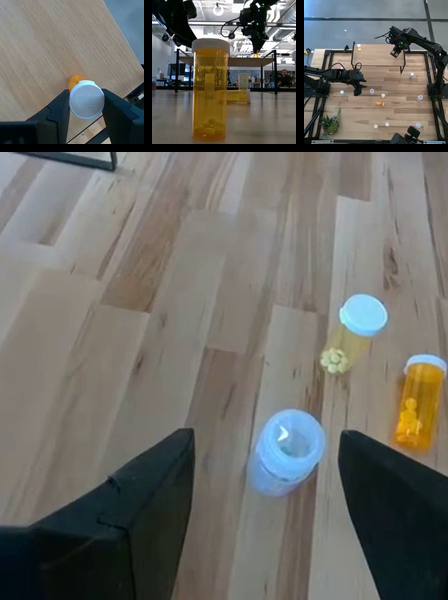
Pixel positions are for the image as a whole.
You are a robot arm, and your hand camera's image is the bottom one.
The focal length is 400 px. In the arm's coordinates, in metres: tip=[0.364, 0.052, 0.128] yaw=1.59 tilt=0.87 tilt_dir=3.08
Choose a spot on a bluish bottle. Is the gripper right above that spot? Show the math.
Bluish bottle: at (286, 451)
Where the gripper would land: (233, 533)
Offset right in the picture ≈ 0.023 m
Offset up in the picture ≈ 0.032 m
Picture right, in the arm's axes = (cos(yaw), sin(yaw)) = (cos(1.59), sin(1.59)) = (-0.019, 1.000)
Picture up, in the arm's axes = (-sin(yaw), cos(yaw)) = (-1.000, -0.019)
Move = offset right * picture right + offset up * picture up = 0.023 * (-0.019, 1.000) + 0.032 * (-1.000, -0.019) = (-0.032, 0.022) m
New position = tip + move = (0.364, 0.052) + (-0.032, 0.022) = (0.332, 0.074) m
Distance to move = sqrt((-0.032)^2 + 0.022^2) = 0.039 m
Lined up (within 0.02 m)? 0.039 >= 0.02, so no
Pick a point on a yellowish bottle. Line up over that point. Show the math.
Yellowish bottle: at (352, 333)
Where the gripper would land: (233, 533)
Offset right in the picture ≈ 0.067 m
Offset up in the picture ≈ 0.107 m
Picture right, in the arm's axes = (cos(yaw), sin(yaw)) = (cos(1.59), sin(1.59)) = (-0.019, 1.000)
Picture up, in the arm's axes = (-sin(yaw), cos(yaw)) = (-1.000, -0.019)
Move = offset right * picture right + offset up * picture up = 0.067 * (-0.019, 1.000) + 0.107 * (-1.000, -0.019) = (-0.108, 0.065) m
New position = tip + move = (0.364, 0.052) + (-0.108, 0.065) = (0.256, 0.117) m
Distance to move = sqrt((-0.108)^2 + 0.065^2) = 0.126 m
Already lined up (within 0.02 m)? 0.126 >= 0.02, so no
